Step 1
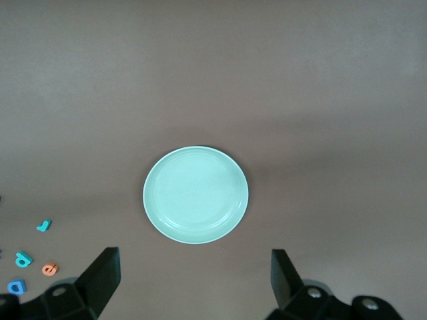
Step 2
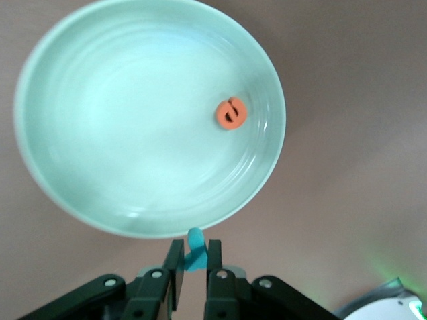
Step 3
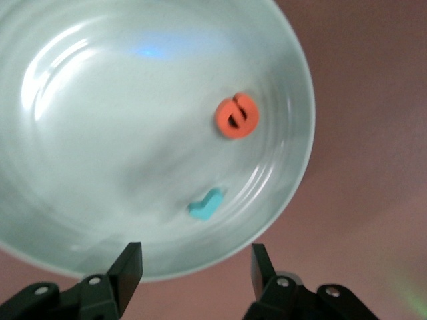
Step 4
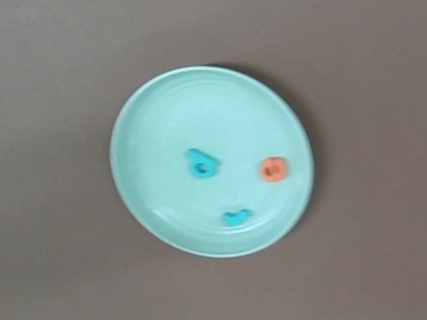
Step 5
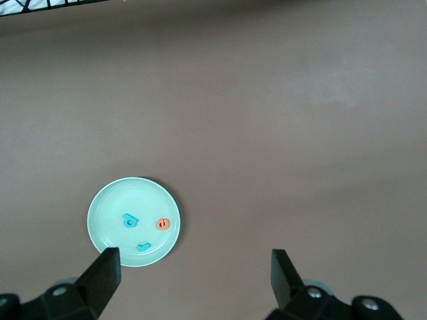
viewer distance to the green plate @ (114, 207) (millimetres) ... 567
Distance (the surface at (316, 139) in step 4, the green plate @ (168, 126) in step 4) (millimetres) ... 146
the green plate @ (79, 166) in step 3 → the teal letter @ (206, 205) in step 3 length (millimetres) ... 86
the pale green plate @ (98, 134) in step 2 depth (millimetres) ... 211
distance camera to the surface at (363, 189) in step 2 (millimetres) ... 309
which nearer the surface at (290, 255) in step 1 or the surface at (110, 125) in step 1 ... surface at (110, 125) in step 1
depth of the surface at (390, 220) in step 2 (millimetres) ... 350
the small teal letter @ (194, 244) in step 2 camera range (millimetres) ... 150
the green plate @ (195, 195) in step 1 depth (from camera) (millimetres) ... 506
